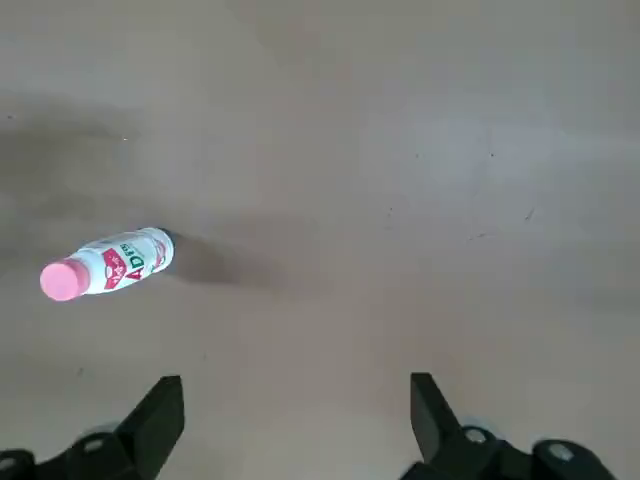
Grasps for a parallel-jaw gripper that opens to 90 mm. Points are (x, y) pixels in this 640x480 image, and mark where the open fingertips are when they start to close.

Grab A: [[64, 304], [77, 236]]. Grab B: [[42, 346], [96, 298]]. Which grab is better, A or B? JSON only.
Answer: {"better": "A", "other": "slips"}

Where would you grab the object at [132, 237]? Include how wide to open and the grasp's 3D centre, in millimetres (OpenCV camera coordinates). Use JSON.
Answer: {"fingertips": [[74, 243], [99, 300]], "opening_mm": 64, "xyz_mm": [-248, 32, 405]}

